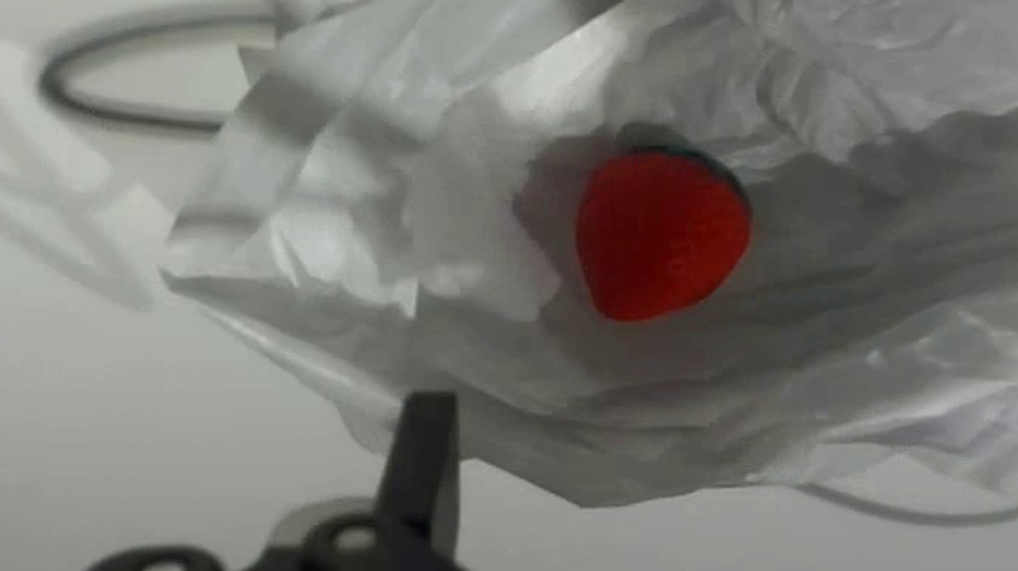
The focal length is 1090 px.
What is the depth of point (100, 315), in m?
0.34
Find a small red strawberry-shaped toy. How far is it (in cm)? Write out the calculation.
Pixel: (662, 236)
Edge pixels: (570, 233), (751, 233)
Size in the image = 751 - 570 = 181 px
Actual size ~ 4.5 cm
Distance from the camera = focal length * actual size / size in the image = 1090 * 4.5 / 181 = 27.1 cm
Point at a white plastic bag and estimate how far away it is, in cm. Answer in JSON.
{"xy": [929, 24], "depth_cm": 26.5}
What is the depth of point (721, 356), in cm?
29.6
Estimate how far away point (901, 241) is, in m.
0.29
